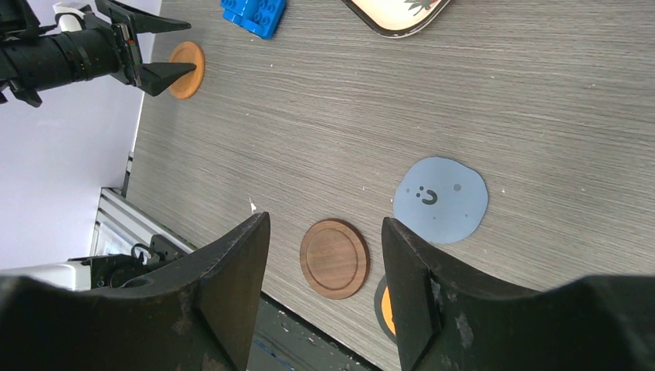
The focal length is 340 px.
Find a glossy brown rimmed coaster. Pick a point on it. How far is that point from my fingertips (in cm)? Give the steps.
Where the fingertips would meet: pixel (322, 224), depth ≈ 14.9 cm
Glossy brown rimmed coaster: pixel (187, 53), depth ≈ 52.7 cm
Forward = object depth − fingertip depth = 52.7 − 14.9 = 37.8 cm
Right of the fingertips ≈ -22.3 cm
Down from the fingertips ≈ -22.8 cm
Total distance = √(forward² + right² + down²) = √(37.8² + (-22.3)² + (-22.8)²) = 49.5 cm
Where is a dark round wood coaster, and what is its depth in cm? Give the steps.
Location: (333, 246)
Opposite edges: (334, 219), (334, 298)
Size in pixels = 298 − 219 = 79 px
True size ≈ 8.8 cm
Distance from the camera = focal length × true size / size in pixels = 340 × 8.8 / 79 = 37.9 cm
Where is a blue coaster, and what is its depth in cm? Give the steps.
Location: (442, 197)
Opposite edges: (405, 176), (479, 224)
Size in pixels = √((479 − 405)² + (224 − 176)²) = 88 px
True size ≈ 8.2 cm
Distance from the camera = focal length × true size / size in pixels = 340 × 8.2 / 88 = 31.7 cm
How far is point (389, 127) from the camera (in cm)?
34.9
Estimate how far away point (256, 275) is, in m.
0.126
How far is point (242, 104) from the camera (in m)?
0.465
